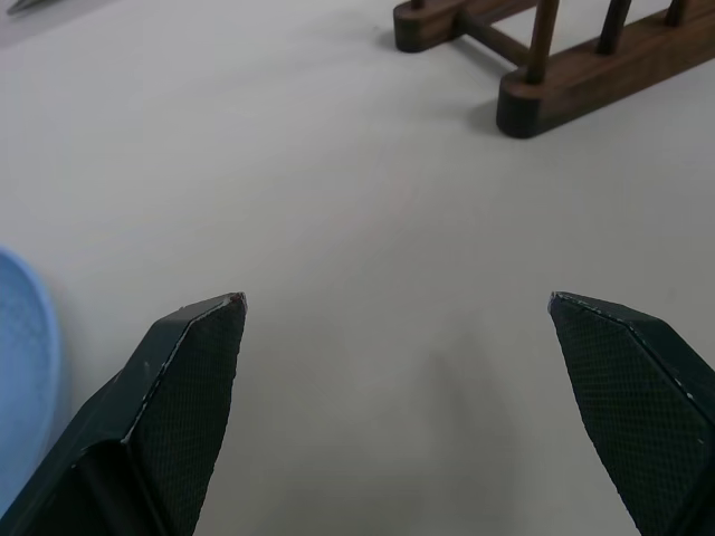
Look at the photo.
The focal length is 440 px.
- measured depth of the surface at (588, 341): 0.086m
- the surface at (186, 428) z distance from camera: 0.069m
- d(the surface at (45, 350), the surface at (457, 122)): 0.190m
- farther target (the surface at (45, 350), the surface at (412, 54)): the surface at (412, 54)
